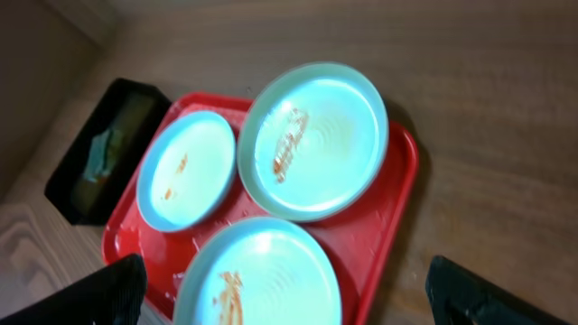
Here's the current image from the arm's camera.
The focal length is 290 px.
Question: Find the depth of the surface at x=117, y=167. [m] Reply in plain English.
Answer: Roughly 0.478 meters.

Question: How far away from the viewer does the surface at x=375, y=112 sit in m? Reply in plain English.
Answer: It's about 0.306 meters away.

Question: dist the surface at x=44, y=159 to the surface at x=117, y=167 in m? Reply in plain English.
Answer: I get 0.361 meters.

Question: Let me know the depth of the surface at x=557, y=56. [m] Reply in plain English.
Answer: Roughly 0.277 meters from the viewpoint.

